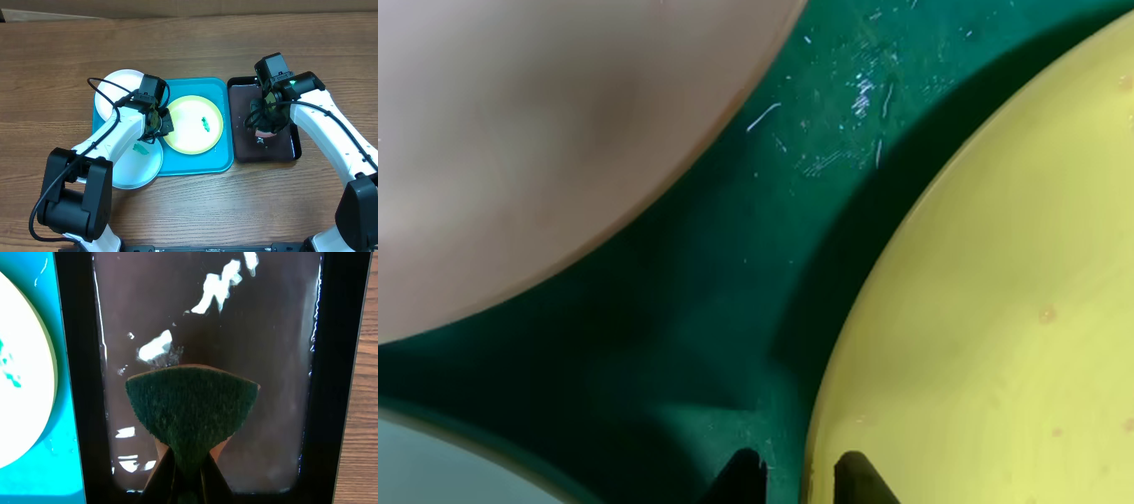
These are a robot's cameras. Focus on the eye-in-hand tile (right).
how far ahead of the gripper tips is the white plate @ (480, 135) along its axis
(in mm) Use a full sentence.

The axial distance from the jaws to the white plate @ (480, 135) is 21 mm.

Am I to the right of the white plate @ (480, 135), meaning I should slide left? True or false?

True

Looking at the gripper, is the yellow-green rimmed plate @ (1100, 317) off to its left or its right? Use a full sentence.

In this image, the yellow-green rimmed plate @ (1100, 317) sits on the gripper's right.

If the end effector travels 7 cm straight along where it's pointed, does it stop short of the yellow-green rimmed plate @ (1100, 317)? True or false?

False

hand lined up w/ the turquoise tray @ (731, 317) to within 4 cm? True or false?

True

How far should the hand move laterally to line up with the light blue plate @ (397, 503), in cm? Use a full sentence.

In the left-right direction, the light blue plate @ (397, 503) is displaced from the claw by 7.3 cm left.

